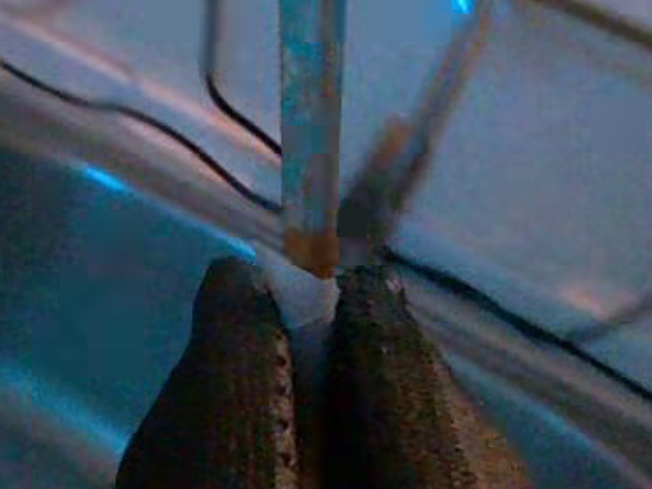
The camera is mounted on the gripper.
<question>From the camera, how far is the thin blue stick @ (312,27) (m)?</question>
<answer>The thin blue stick @ (312,27) is at a depth of 0.072 meters.</answer>
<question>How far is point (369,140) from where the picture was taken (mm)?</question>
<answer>The range from the camera to point (369,140) is 465 millimeters.</answer>
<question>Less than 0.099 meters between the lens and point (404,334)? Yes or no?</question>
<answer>Yes.</answer>
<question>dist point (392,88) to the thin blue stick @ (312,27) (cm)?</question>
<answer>Measured point to point, point (392,88) and the thin blue stick @ (312,27) are 39.1 centimeters apart.</answer>
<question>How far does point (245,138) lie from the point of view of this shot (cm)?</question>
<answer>Along the camera's viewing axis, point (245,138) is 48.0 centimeters out.</answer>
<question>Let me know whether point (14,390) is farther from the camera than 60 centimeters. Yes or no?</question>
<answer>No.</answer>
